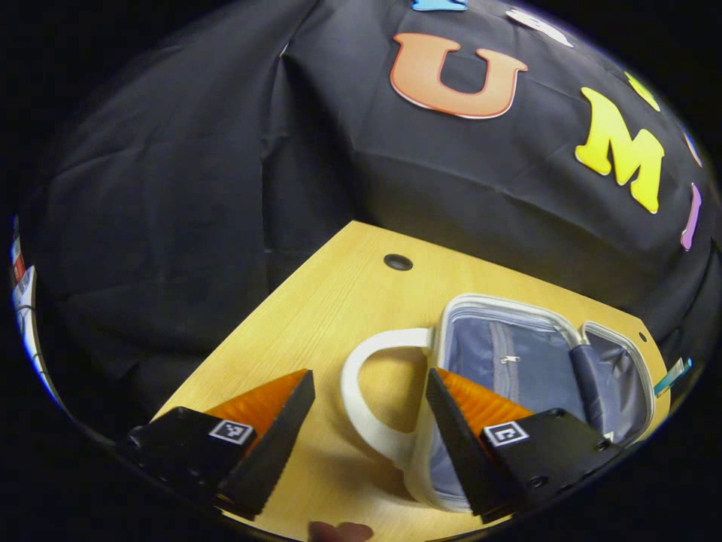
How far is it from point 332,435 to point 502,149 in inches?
21.11

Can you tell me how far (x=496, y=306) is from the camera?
8.51 inches

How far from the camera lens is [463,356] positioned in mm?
173

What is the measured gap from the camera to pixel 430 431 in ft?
0.349

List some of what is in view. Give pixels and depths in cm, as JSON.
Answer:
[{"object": "wooden table", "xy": [320, 309], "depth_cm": 25.6}, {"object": "suitcase", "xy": [530, 354], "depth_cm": 18.0}]

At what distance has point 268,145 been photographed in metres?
0.427

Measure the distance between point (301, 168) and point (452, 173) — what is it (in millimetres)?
314

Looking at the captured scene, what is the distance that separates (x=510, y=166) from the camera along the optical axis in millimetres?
352

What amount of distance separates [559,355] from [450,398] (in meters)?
0.194

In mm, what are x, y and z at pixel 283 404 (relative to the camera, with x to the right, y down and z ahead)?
(-39, 73, 94)

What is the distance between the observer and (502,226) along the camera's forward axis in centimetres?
41.7

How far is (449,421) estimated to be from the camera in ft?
0.274

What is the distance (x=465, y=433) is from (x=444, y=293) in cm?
27.9

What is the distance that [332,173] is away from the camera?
464mm

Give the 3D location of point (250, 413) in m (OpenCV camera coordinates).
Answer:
(-0.052, 0.073, 0.082)

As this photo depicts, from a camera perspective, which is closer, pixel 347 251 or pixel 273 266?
pixel 347 251

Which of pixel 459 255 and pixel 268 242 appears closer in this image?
pixel 459 255

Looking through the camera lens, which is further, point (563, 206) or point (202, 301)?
point (202, 301)
